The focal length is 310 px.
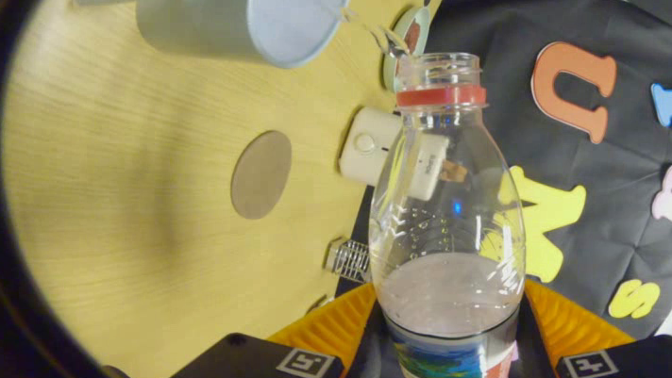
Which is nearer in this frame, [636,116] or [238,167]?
[238,167]

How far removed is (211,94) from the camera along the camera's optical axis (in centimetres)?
24.8

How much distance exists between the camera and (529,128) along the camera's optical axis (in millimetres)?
719

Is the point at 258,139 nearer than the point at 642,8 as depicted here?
Yes

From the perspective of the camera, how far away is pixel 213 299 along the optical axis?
1.050ft

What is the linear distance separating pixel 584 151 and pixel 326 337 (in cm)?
94.9

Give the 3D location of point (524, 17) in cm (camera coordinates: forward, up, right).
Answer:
(67.4, 61.2, 52.6)

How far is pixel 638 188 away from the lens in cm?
64.7

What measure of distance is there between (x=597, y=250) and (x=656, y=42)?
93.4cm

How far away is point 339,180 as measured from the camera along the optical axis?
0.575 meters

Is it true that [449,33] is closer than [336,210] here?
No

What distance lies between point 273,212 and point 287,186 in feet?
0.145

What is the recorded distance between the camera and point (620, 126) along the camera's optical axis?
64.3 cm

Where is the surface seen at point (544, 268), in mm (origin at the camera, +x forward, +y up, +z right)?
(755, -299, 600)

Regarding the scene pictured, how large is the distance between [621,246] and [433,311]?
107.5 centimetres

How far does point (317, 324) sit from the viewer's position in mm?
111

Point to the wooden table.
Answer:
(121, 217)

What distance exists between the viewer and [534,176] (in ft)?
2.393

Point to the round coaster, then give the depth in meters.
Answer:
(261, 174), 0.356 meters
